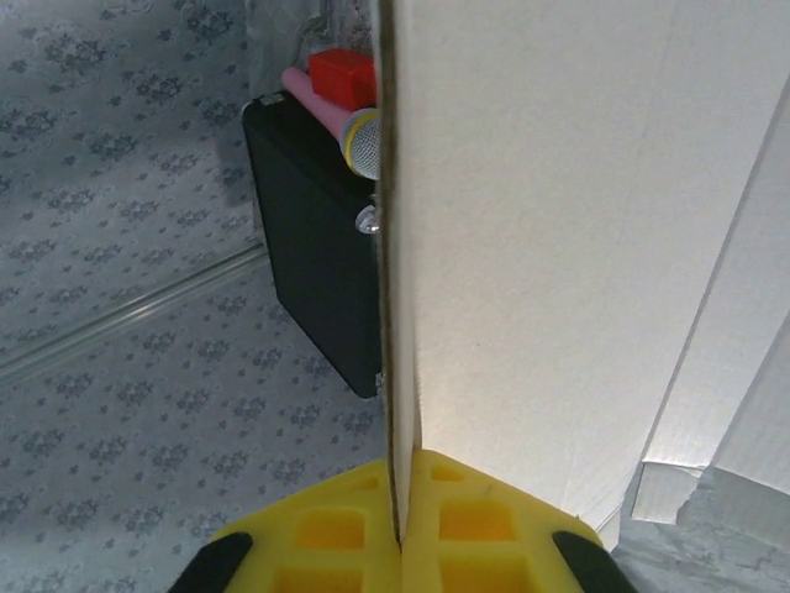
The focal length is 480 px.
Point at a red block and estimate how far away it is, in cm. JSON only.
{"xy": [342, 77], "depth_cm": 35.6}
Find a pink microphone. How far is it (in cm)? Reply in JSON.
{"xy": [352, 130], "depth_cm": 35.1}
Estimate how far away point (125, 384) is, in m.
0.740
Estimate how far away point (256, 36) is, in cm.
49.8
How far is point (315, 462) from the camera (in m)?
0.739
